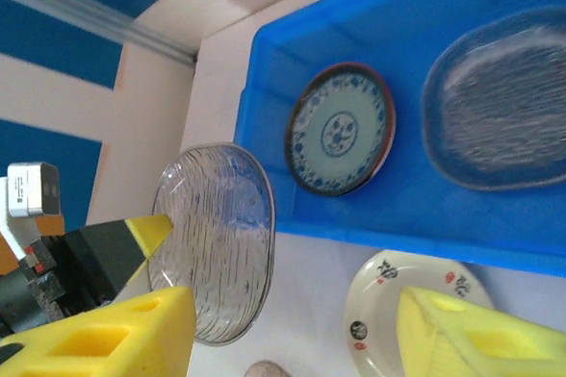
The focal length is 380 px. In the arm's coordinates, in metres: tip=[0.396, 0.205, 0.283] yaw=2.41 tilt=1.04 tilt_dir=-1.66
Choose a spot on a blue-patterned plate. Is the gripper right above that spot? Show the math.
Blue-patterned plate: pixel (341, 131)
Where the gripper would land: (556, 293)
Error right in the image ≈ -0.173 m
Error up in the image ≈ 0.172 m
Image right, in the arm's axes = (cos(yaw), sin(yaw)) = (cos(2.41), sin(2.41)) = (-0.744, 0.668)
Image up, in the arm's axes = (-sin(yaw), cos(yaw)) = (-0.668, -0.744)
Move = error right · image right + error up · image up = -0.173 · (-0.744, 0.668) + 0.172 · (-0.668, -0.744) = (0.014, -0.244) m
New position = tip + move = (0.396, 0.205) + (0.014, -0.244) = (0.410, -0.039) m
Length of the move = √(0.014² + (-0.244)²) = 0.244 m
Lined up (within 0.02 m)? 0.244 ≥ 0.02, so no
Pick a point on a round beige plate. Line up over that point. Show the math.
Round beige plate: pixel (373, 299)
Where the gripper would land: (556, 293)
Error right in the image ≈ -0.158 m
Error up in the image ≈ -0.007 m
Image right, in the arm's axes = (cos(yaw), sin(yaw)) = (cos(2.41), sin(2.41)) = (-0.744, 0.668)
Image up, in the arm's axes = (-sin(yaw), cos(yaw)) = (-0.668, -0.744)
Move = error right · image right + error up · image up = -0.158 · (-0.744, 0.668) + (-0.007) · (-0.668, -0.744) = (0.122, -0.100) m
New position = tip + move = (0.396, 0.205) + (0.122, -0.100) = (0.518, 0.105) m
Length of the move = √(0.122² + (-0.100)²) = 0.158 m
Lined up before the move (within 0.02 m)? 0.158 ≥ 0.02, so no
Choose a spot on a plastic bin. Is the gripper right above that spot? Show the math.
Plastic bin: pixel (392, 21)
Where the gripper would land: (556, 293)
Error right in the image ≈ -0.090 m
Error up in the image ≈ 0.263 m
Image right, in the arm's axes = (cos(yaw), sin(yaw)) = (cos(2.41), sin(2.41)) = (-0.744, 0.668)
Image up, in the arm's axes = (-sin(yaw), cos(yaw)) = (-0.668, -0.744)
Move = error right · image right + error up · image up = -0.090 · (-0.744, 0.668) + 0.263 · (-0.668, -0.744) = (-0.109, -0.256) m
New position = tip + move = (0.396, 0.205) + (-0.109, -0.256) = (0.287, -0.051) m
Length of the move = √((-0.109)² + (-0.256)²) = 0.278 m
Lined up (within 0.02 m)? 0.278 ≥ 0.02, so no
